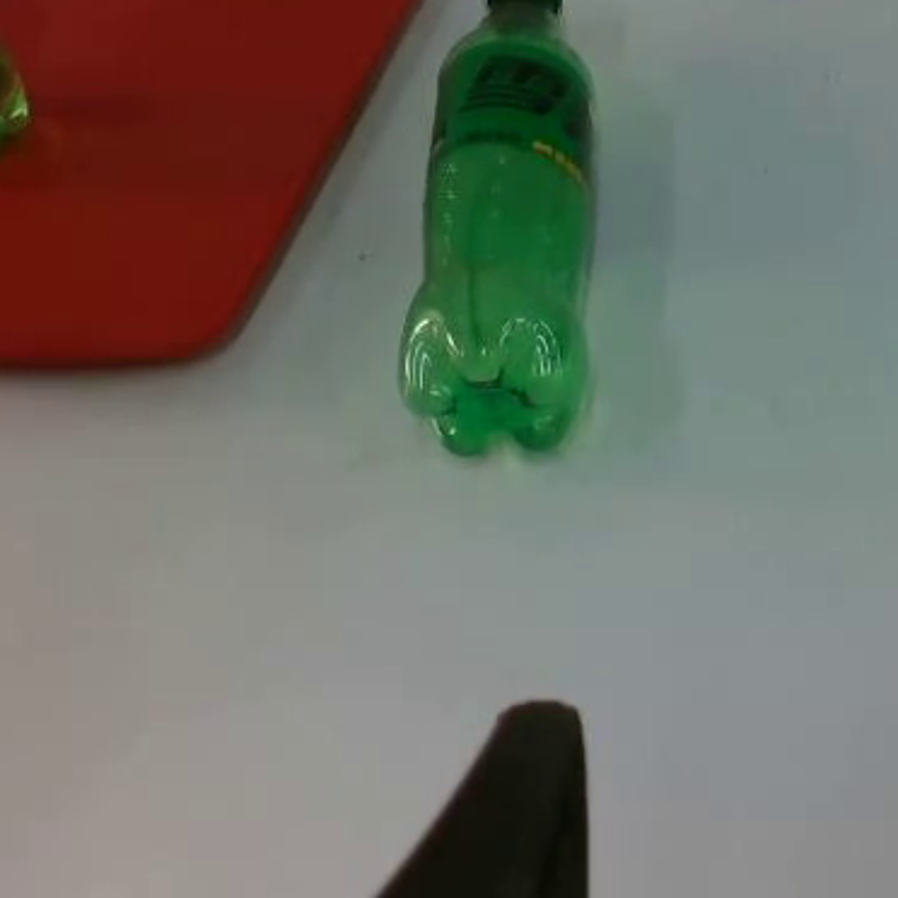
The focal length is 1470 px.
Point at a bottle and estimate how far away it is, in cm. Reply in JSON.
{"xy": [493, 351], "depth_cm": 46.1}
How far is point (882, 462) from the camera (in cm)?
48.5
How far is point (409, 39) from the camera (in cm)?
65.4
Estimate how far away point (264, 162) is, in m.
0.601
